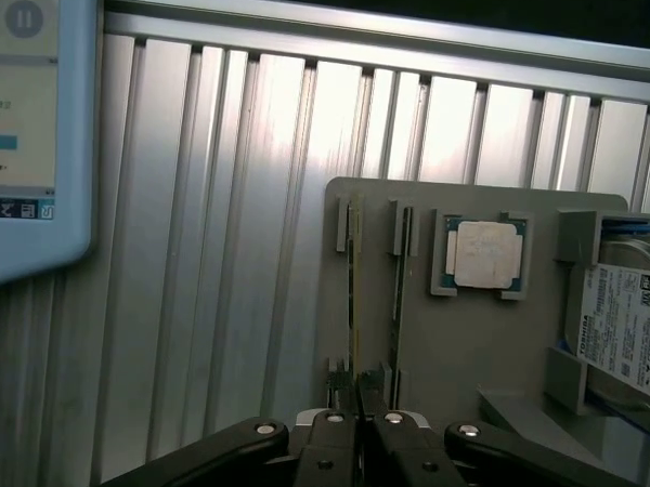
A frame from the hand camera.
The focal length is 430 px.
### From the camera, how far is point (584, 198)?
Looks like 29.5 centimeters.

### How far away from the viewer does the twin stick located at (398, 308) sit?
Depth: 28.3 centimeters.

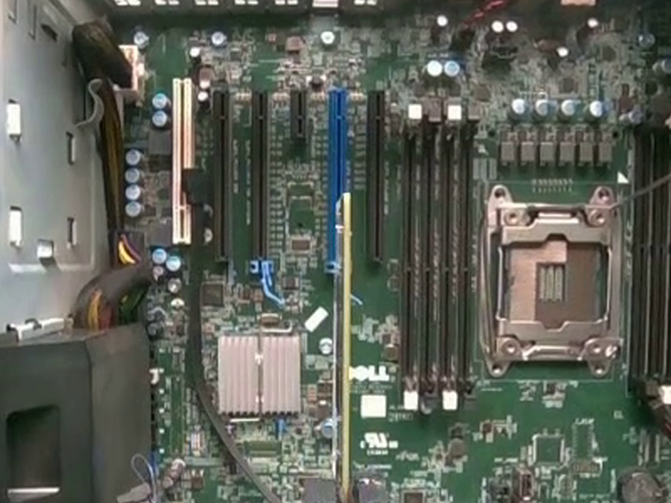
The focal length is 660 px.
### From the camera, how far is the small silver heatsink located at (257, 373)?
Looks like 34.9 centimeters.

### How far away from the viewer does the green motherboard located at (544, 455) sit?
Depth: 36.3 centimeters.

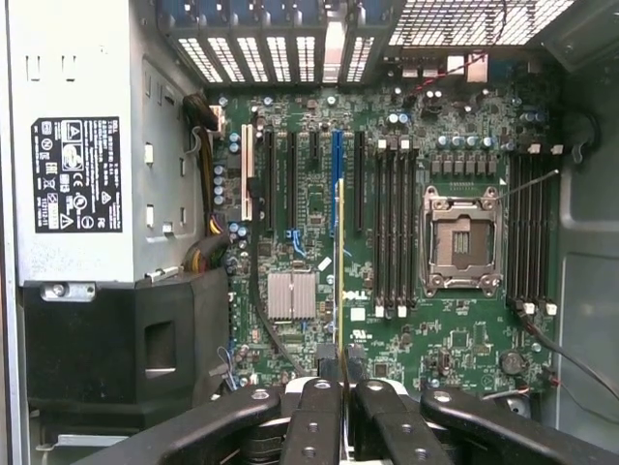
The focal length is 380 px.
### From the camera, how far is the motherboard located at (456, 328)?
Looks like 35.8 centimeters.

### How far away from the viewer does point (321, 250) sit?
Depth: 35.7 centimeters.

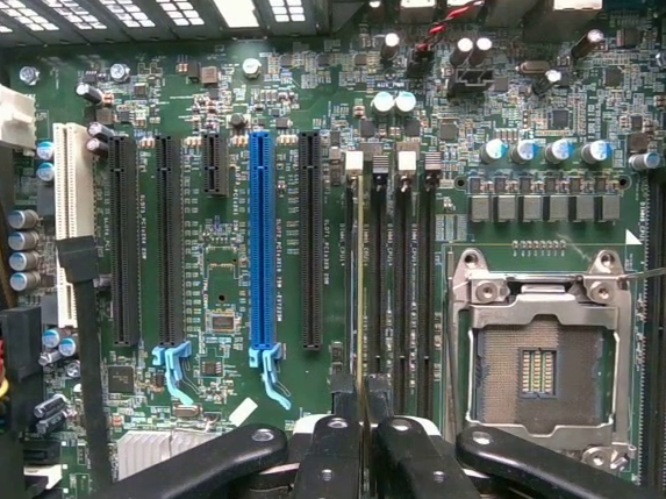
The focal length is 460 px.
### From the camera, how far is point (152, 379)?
Looks like 20.3 centimeters.

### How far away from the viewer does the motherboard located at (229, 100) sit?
Depth: 19.5 centimeters.

